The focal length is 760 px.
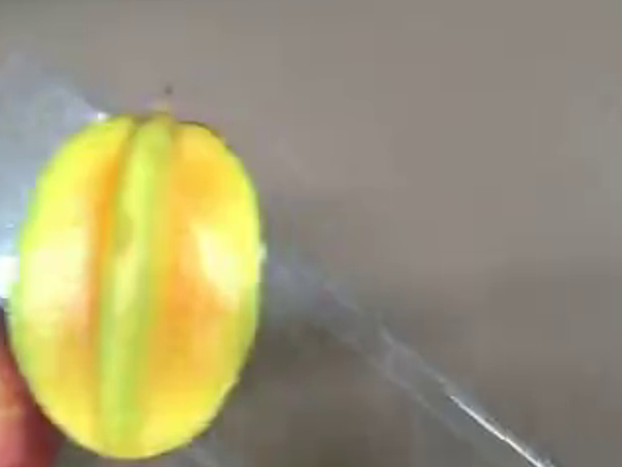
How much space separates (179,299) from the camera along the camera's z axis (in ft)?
0.68

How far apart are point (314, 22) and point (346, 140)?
0.07 meters

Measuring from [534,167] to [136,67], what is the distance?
232 mm

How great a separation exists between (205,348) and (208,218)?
0.04 m

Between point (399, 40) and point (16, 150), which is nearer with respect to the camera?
point (16, 150)

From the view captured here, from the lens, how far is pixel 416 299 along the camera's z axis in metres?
0.43

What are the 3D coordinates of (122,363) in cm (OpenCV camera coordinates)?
(-5.1, 3.5, 20.3)

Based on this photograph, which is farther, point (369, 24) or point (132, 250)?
point (369, 24)

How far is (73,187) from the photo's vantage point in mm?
219

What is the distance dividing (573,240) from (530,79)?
0.10m

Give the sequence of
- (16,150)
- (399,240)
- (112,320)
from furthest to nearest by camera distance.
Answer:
(399,240)
(16,150)
(112,320)

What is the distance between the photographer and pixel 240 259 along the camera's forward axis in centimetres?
21.7

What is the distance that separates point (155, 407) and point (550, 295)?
290 mm

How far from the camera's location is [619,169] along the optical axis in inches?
17.47

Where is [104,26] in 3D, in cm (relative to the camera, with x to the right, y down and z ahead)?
(-11.4, -11.4, 42.0)

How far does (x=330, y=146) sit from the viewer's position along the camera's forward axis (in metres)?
0.43

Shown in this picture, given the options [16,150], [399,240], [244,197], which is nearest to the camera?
[244,197]

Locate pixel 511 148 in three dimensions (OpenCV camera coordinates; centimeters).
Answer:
(11.4, -4.9, 43.8)

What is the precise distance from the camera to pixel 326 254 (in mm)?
426

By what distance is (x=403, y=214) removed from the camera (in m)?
0.43

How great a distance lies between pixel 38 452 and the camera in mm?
264

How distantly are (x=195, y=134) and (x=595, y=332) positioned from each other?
0.30 metres

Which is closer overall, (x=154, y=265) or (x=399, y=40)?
(x=154, y=265)
